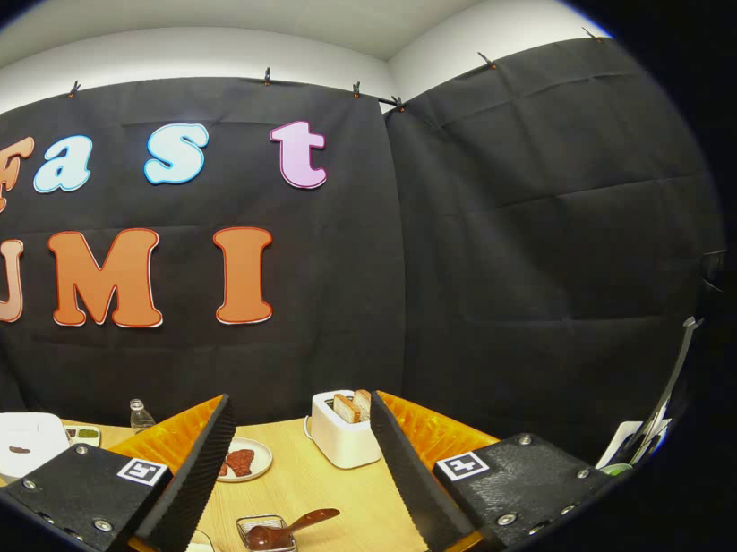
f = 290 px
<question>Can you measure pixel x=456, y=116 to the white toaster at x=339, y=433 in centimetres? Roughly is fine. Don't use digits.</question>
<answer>one hundred ten centimetres</answer>
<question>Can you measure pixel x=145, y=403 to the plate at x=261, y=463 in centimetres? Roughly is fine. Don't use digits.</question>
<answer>forty-two centimetres</answer>
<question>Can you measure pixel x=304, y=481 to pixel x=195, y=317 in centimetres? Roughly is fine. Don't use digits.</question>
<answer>fifty-seven centimetres</answer>
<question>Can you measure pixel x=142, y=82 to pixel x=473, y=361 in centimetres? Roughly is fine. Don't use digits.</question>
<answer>one hundred fifty-one centimetres</answer>
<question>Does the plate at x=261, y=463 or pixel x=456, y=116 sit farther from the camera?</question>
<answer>pixel x=456, y=116</answer>
